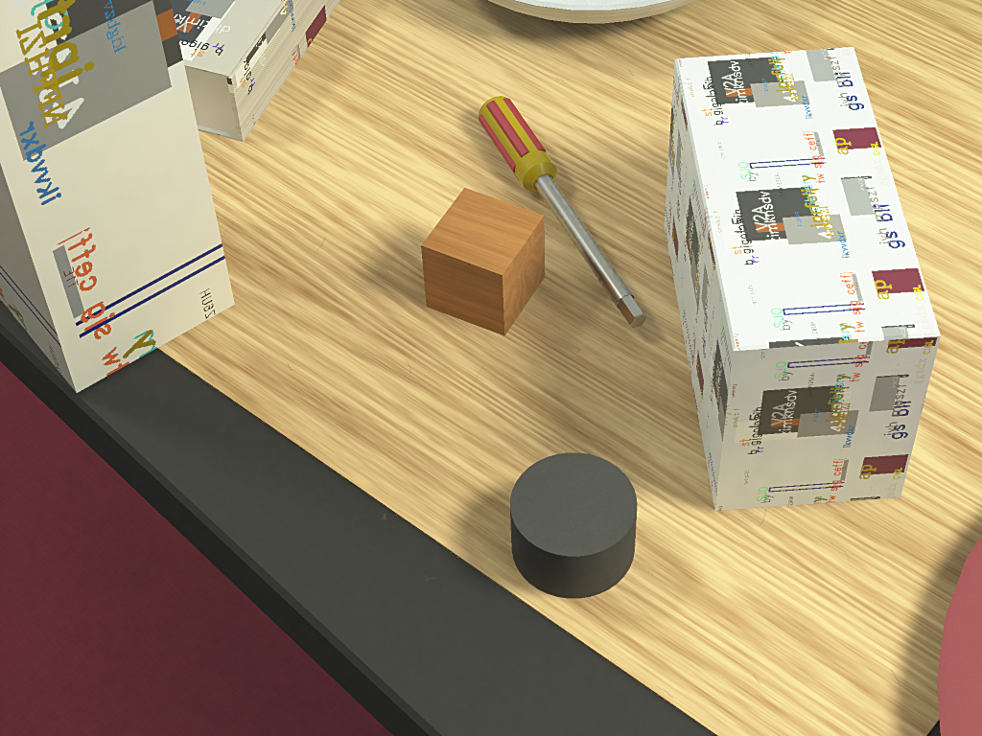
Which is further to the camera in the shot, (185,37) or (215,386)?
(185,37)

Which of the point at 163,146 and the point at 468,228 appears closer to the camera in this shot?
the point at 163,146

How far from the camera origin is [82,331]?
598mm

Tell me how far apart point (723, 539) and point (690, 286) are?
0.283 ft

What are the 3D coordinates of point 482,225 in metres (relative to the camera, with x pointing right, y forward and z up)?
(-0.003, 0.618, 0.049)

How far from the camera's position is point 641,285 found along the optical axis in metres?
0.64

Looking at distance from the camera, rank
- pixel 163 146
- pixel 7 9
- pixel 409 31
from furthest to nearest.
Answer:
1. pixel 409 31
2. pixel 163 146
3. pixel 7 9

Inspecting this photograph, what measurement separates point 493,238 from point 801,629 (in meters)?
0.17

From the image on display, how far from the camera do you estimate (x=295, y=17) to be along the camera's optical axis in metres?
0.71

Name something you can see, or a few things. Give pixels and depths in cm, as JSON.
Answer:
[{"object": "cap", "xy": [572, 525], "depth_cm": 54.6}, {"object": "block", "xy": [483, 261], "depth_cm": 60.7}]

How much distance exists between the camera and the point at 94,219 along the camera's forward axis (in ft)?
1.87

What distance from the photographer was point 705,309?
565 millimetres

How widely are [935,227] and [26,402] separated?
52.65 inches

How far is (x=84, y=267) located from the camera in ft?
1.91

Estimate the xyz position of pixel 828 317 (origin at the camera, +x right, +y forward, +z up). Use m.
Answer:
(0.098, 0.520, 0.015)

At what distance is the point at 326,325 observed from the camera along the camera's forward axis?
0.63 m

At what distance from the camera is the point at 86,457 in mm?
1778

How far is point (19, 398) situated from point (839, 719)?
4.693 feet
